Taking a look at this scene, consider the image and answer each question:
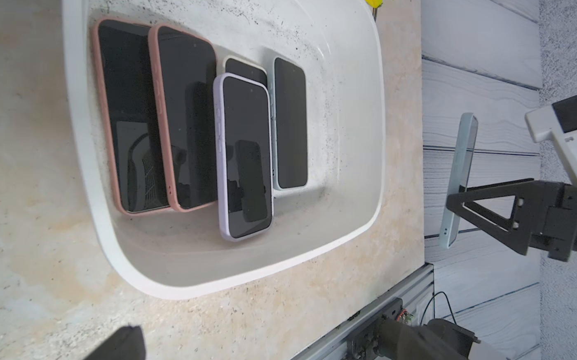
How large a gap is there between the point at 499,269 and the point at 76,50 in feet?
2.83

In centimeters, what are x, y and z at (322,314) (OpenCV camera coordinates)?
(4.8, 19.2, 43.5)

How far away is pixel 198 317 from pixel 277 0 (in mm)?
341

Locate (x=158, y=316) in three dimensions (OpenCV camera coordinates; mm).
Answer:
(-121, 119, 248)

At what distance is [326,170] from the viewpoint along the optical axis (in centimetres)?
42.4

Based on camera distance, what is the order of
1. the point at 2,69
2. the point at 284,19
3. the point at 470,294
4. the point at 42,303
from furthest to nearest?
the point at 470,294, the point at 284,19, the point at 42,303, the point at 2,69

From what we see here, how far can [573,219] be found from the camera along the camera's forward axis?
0.856ft

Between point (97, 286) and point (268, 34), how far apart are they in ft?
0.99

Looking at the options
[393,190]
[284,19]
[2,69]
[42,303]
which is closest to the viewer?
[2,69]

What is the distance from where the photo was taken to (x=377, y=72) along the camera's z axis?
14.14 inches

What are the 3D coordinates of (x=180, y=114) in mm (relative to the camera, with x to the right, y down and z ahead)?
(-92, -52, 225)

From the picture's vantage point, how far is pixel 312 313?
418 millimetres

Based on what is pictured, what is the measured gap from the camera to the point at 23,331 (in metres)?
0.18

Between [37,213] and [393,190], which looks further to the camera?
[393,190]

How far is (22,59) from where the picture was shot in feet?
0.55

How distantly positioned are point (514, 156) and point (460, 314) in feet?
1.25

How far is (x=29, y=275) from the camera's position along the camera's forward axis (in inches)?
6.97

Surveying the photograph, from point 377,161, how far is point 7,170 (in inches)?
14.46

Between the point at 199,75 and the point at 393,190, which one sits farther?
the point at 393,190

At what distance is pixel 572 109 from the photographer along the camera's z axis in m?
0.28

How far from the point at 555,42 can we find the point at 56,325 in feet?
3.07

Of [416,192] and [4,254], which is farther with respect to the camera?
[416,192]

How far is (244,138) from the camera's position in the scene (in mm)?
266
